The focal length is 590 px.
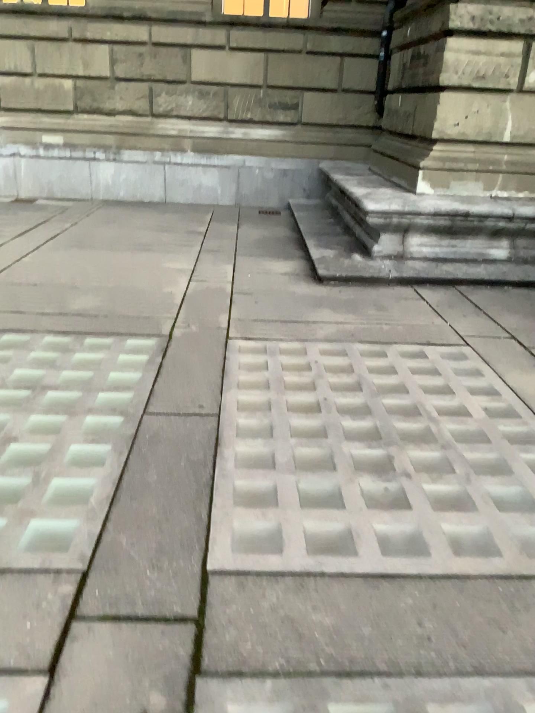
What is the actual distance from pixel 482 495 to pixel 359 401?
0.96m

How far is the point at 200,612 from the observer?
1.84 metres

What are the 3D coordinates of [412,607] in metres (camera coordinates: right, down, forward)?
(0.47, 0.83, 1.90)

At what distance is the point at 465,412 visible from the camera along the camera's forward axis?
128 inches

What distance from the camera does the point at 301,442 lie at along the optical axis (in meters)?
2.86

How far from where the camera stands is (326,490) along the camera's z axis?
2500mm

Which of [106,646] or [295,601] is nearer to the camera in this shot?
[106,646]

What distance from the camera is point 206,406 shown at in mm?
3141

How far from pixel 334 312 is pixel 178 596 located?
10.3 ft

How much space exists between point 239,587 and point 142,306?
9.89 ft

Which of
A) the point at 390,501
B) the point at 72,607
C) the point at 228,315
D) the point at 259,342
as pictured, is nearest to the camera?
the point at 72,607

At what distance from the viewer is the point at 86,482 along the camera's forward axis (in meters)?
2.46

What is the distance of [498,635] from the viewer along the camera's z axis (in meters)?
1.80

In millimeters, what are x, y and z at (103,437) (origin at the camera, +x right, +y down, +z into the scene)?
(-773, 420, 2795)

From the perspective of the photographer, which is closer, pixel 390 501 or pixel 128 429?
pixel 390 501

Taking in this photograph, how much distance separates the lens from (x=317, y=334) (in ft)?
13.9

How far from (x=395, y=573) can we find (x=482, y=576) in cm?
30

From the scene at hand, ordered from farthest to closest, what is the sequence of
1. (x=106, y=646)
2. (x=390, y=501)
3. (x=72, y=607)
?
(x=390, y=501) → (x=72, y=607) → (x=106, y=646)

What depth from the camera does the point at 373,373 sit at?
3.67m

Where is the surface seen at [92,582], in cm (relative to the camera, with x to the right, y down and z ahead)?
(-57, 76, 193)

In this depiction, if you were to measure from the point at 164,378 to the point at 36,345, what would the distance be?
962 mm

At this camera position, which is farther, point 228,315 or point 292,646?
point 228,315

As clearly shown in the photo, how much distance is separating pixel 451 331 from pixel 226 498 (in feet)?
8.58
